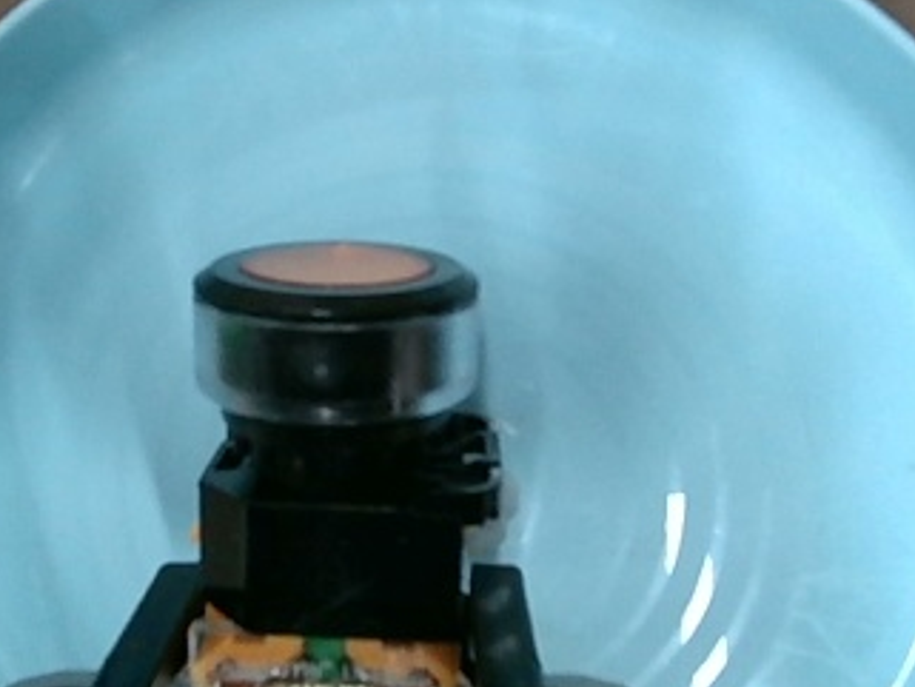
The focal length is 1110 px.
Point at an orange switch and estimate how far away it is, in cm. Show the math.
Pixel: (332, 366)
Edge pixels: (202, 520), (467, 531)
Size in the image = √((467 - 202)² + (531 - 520)²) = 265 px
True size ≈ 3.3 cm
Distance = focal length × true size / size in the image = 1110 × 3.3 / 265 = 13.8 cm
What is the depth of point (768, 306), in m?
0.159
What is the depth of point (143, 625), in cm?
14.0
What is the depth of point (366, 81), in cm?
16.0
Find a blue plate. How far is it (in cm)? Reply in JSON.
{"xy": [765, 295], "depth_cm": 15.9}
